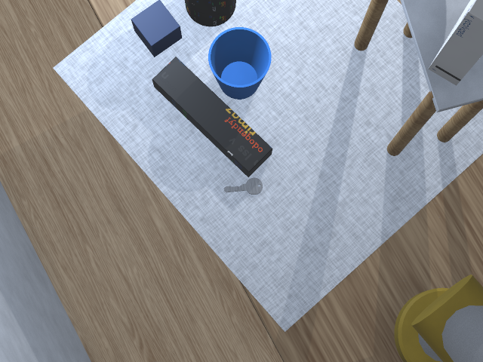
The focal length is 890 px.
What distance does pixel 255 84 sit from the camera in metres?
1.14

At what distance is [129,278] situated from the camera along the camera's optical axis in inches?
74.71

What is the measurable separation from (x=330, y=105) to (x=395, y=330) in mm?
316

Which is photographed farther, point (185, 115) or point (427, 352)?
point (185, 115)

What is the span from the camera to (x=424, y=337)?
1.01m

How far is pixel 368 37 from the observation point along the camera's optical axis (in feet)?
3.91

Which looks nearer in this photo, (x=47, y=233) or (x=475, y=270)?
(x=475, y=270)

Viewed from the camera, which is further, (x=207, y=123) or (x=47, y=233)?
(x=47, y=233)

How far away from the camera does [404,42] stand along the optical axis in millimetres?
1248

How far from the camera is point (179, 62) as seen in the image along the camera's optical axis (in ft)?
3.94

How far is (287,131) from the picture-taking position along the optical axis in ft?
4.01

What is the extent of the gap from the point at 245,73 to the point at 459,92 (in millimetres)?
370

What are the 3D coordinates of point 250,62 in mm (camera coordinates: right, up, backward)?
(12, 163, -1229)

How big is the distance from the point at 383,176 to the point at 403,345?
229 mm

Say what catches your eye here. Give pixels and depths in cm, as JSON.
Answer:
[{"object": "key", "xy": [247, 187], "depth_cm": 120.5}, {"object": "cup", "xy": [239, 61], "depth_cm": 123.7}]

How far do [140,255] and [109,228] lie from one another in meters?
0.09

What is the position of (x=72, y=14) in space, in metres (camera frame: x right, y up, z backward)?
(-0.379, 0.373, -2.004)

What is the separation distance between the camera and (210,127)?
3.888 ft
